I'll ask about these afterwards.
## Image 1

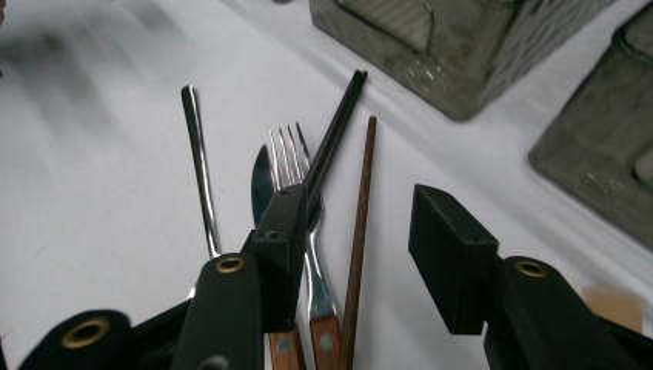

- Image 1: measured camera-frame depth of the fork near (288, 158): 20 centimetres
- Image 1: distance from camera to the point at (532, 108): 20 centimetres
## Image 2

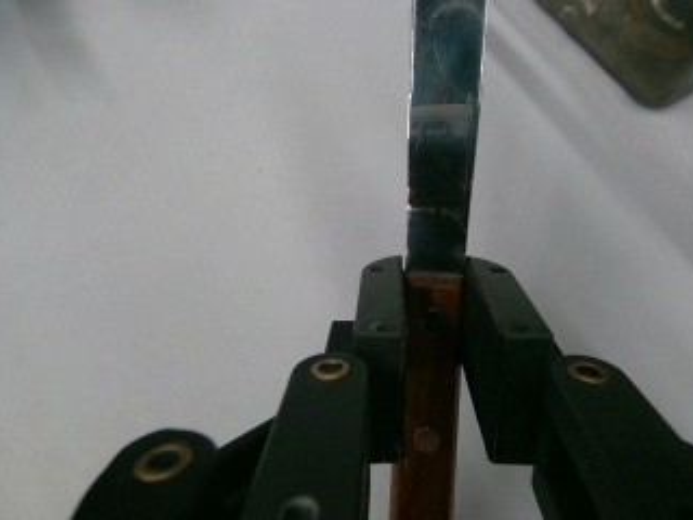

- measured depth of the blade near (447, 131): 8 centimetres
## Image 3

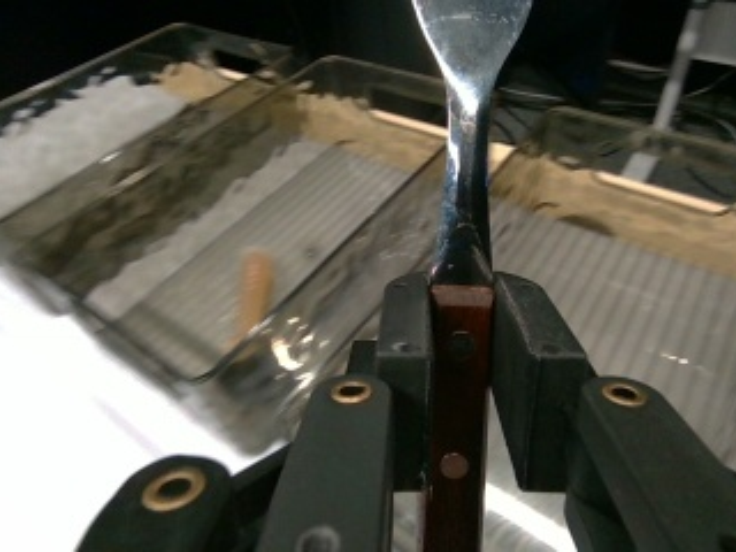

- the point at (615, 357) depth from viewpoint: 27 centimetres
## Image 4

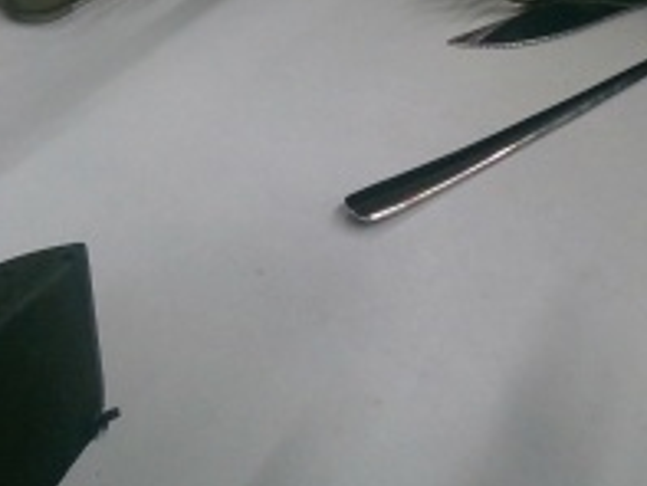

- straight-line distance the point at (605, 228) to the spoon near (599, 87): 6 centimetres
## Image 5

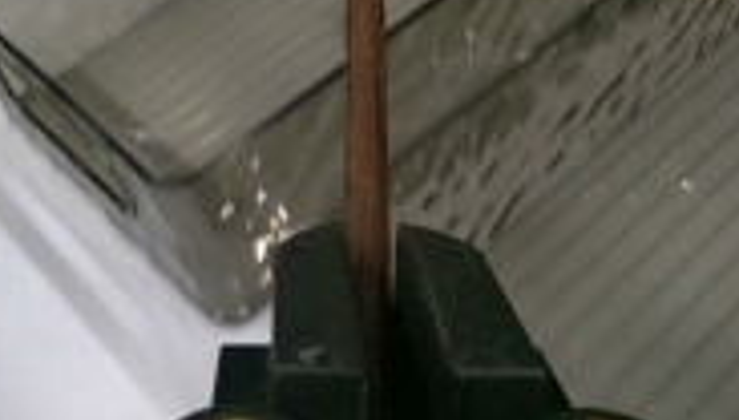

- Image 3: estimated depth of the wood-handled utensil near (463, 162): 10 centimetres
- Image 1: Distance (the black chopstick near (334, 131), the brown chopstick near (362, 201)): 5 centimetres
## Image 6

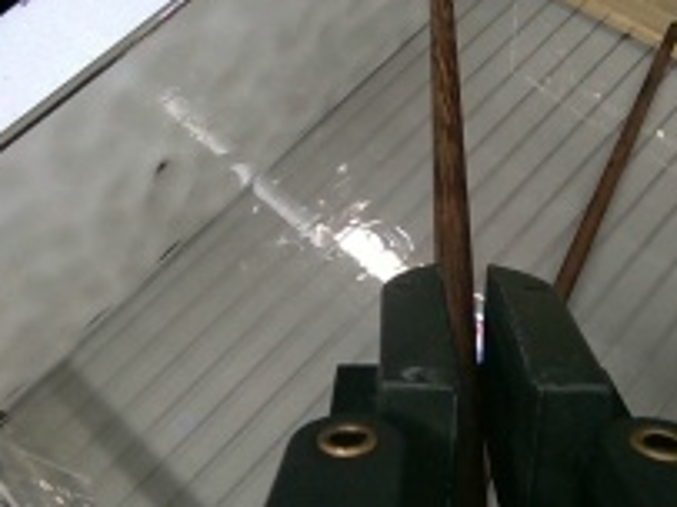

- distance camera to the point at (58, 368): 22 centimetres
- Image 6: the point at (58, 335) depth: 22 centimetres
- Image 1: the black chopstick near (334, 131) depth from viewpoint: 20 centimetres
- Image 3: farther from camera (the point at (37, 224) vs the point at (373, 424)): The point at (37, 224)
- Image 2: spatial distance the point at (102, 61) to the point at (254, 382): 16 centimetres
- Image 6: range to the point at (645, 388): 19 centimetres
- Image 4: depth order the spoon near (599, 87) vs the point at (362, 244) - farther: The spoon near (599, 87)
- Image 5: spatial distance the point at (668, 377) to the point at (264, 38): 20 centimetres
